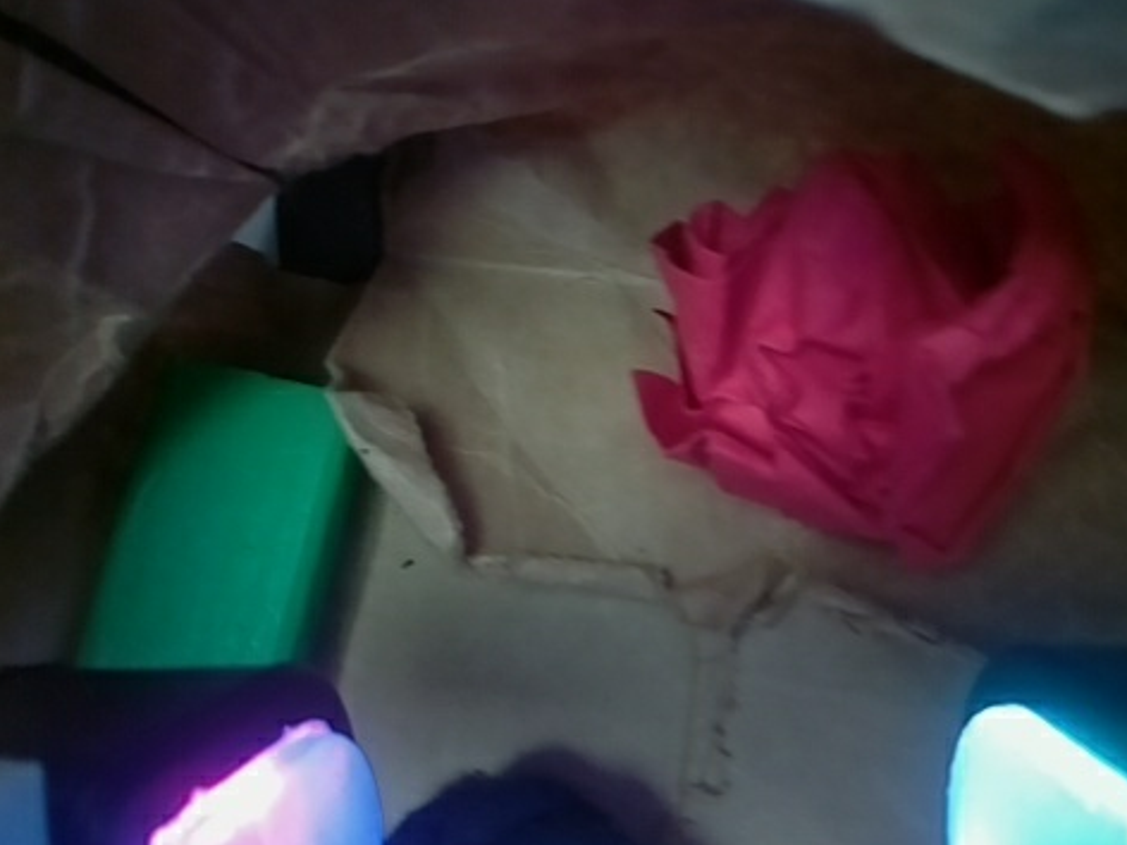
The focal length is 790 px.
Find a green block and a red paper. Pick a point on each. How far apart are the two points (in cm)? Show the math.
Green block: pixel (225, 516), depth ≈ 11.0 cm
Red paper: pixel (870, 352), depth ≈ 8.3 cm
Offset across the image ≈ 8.6 cm
Depth offset = 11.0 − 8.3 = 2.7 cm
Straight-line distance = √(offset across the image² + depth offset²) = √(8.6² + 2.7²) = 9.0 cm
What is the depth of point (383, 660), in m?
0.12
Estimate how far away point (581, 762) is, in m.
0.11
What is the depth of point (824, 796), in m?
0.11
